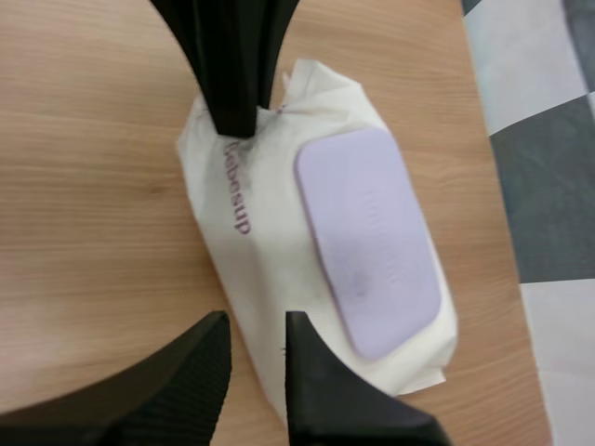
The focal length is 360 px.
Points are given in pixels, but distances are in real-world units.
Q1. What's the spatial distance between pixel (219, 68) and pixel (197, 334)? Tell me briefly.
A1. 11.9 cm or so.

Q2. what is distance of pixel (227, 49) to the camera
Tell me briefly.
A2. 15.4 cm, roughly.

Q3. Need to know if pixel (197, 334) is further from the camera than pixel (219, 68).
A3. no

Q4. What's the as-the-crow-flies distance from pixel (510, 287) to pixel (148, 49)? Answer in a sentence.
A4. I get 36.4 cm.

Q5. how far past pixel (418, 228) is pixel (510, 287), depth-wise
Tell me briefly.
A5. Close to 13.6 cm.

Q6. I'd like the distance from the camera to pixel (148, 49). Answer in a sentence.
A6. It's about 24.0 cm away.

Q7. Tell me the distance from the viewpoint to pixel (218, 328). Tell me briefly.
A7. Approximately 11.0 cm.

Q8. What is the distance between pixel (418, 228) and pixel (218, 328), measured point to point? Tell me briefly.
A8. ~13.5 cm

